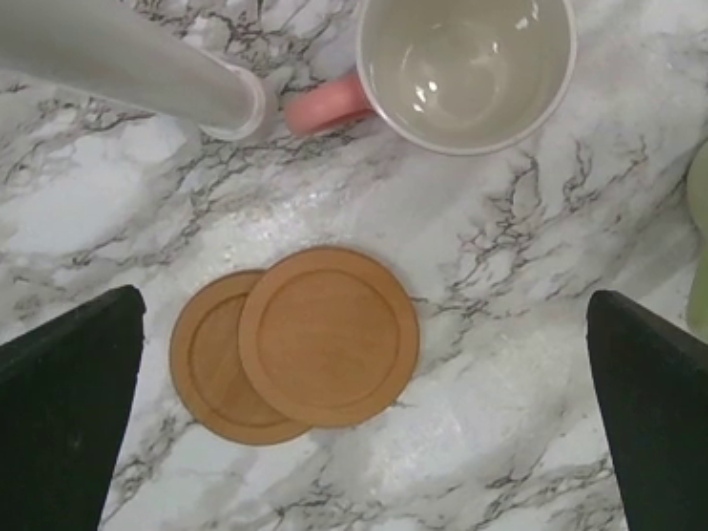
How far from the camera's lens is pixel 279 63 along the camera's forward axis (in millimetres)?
375

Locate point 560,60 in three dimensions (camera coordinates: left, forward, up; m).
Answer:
(-0.078, 0.274, 0.077)

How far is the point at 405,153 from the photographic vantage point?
37.5 centimetres

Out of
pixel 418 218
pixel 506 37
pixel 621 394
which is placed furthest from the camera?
pixel 418 218

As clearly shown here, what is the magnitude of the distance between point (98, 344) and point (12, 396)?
0.029 metres

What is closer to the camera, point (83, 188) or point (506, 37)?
point (506, 37)

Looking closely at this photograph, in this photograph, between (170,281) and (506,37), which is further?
(170,281)

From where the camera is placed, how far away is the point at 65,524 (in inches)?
4.73

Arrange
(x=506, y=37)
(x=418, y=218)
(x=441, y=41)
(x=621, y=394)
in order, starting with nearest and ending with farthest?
1. (x=621, y=394)
2. (x=506, y=37)
3. (x=441, y=41)
4. (x=418, y=218)

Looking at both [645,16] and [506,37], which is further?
[645,16]

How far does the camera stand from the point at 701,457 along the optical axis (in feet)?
0.309

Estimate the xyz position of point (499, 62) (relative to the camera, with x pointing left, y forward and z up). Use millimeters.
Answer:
(-70, 353, 98)

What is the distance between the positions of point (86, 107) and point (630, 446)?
13.35 inches

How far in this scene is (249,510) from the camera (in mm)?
407

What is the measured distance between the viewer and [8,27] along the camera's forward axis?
134 millimetres

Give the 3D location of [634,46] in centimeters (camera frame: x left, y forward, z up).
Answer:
(-14.0, 35.9, 10.9)

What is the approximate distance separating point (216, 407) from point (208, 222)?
9.5 cm

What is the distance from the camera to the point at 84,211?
393mm

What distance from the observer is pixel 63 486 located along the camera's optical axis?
0.120m

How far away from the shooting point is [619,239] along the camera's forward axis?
0.372 metres

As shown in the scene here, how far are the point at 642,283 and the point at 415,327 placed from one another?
11.8cm

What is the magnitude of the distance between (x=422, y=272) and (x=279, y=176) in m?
0.088

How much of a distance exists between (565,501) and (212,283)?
0.215m
